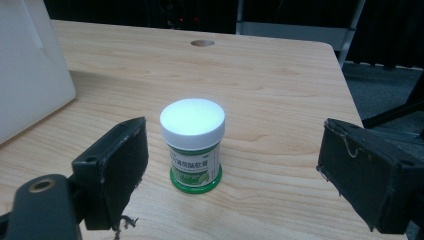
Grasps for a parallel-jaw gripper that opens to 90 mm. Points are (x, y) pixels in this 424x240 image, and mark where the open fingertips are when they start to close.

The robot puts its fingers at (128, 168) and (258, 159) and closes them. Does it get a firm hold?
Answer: Yes

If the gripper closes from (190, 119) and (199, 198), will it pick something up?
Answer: Yes

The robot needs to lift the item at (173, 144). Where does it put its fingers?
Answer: [[148, 153], [238, 147]]

